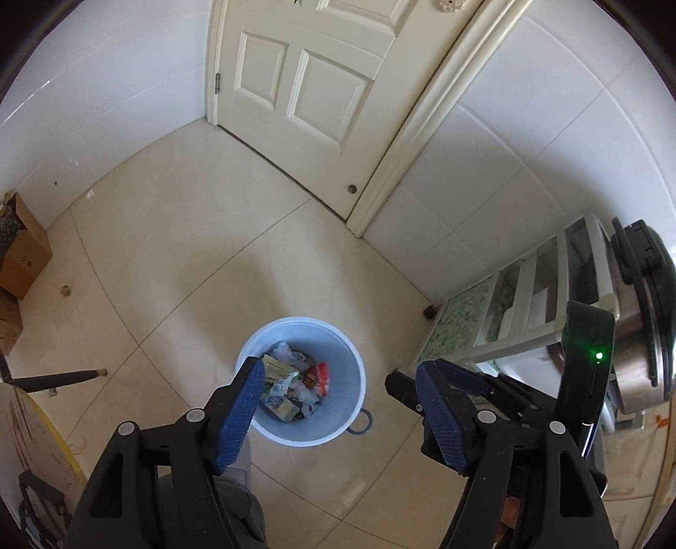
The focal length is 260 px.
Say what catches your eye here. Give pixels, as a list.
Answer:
- pale blue trash bin (352, 359)
- steel pot (641, 338)
- cream door (313, 84)

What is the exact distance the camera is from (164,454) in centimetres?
5.6
